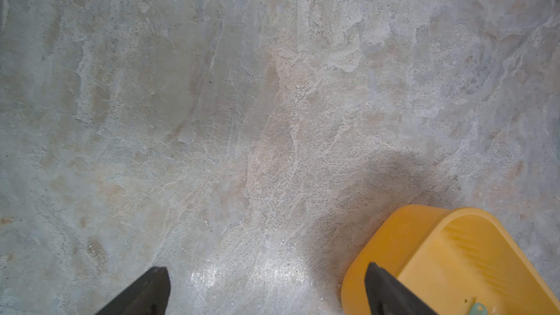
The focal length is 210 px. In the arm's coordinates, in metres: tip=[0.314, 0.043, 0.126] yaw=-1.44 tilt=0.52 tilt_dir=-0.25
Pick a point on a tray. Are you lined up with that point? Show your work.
Tray: pixel (418, 251)
Going straight down, the gripper lands at: (244, 208)
Error right in the image ~ 0.129 m
Error up in the image ~ -0.023 m
Image right, in the arm's axes = (cos(yaw), sin(yaw)) = (cos(-1.44), sin(-1.44)) = (0.130, -0.991)
Image up, in the arm's axes = (-sin(yaw), cos(yaw)) = (0.991, 0.130)
Move = error right * image right + error up * image up = 0.129 * (0.130, -0.991) + (-0.023) * (0.991, 0.130) = (-0.006, -0.131) m
New position = tip + move = (0.314, 0.043) + (-0.006, -0.131) = (0.308, -0.088) m
Distance to move = sqrt((-0.006)**2 + (-0.131)**2) = 0.131 m
Lined up (within 0.02 m)? 0.131 >= 0.02, so no
